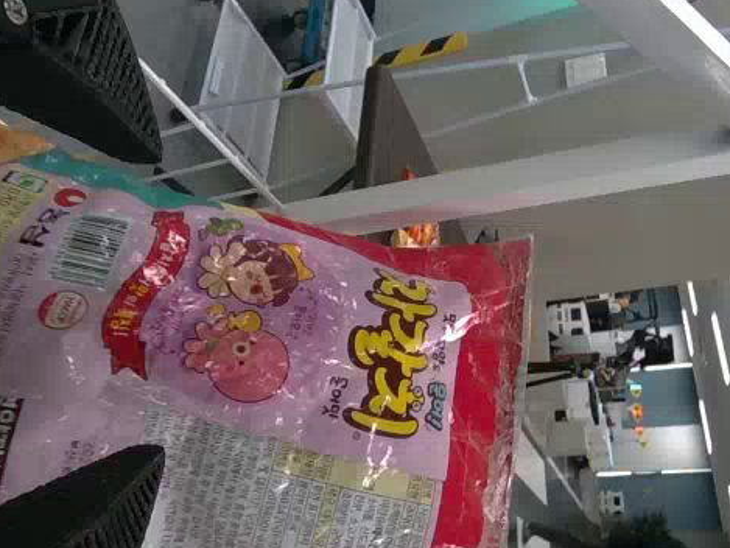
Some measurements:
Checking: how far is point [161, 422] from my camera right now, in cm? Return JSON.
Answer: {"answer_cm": 19.6}
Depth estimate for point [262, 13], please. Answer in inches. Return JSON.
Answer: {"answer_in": 96.3}
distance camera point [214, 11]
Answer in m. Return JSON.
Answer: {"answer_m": 2.193}
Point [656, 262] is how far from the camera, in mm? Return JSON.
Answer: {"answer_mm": 2147}
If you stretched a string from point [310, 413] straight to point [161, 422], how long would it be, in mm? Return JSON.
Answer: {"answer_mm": 47}
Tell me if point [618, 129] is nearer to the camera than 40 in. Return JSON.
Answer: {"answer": false}
